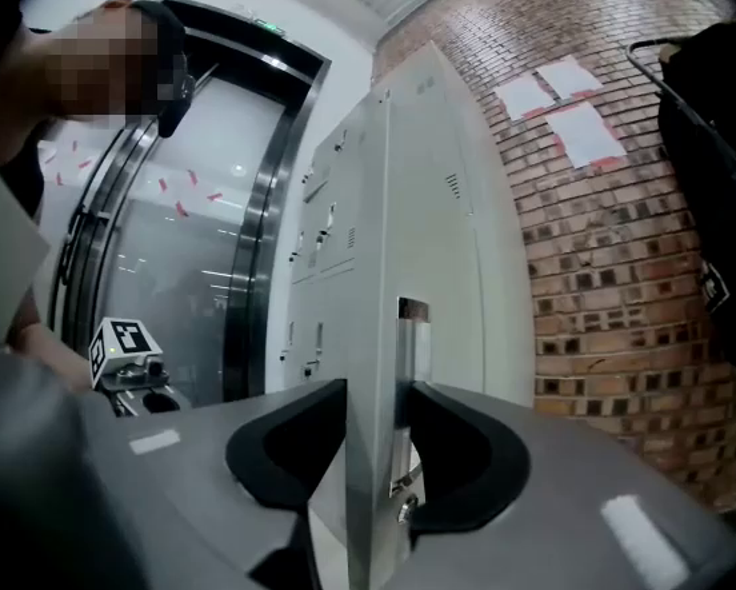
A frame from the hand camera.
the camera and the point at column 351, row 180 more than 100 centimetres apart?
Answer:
No.
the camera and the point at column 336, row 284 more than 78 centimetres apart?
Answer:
No.
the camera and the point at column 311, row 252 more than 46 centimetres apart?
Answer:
Yes.
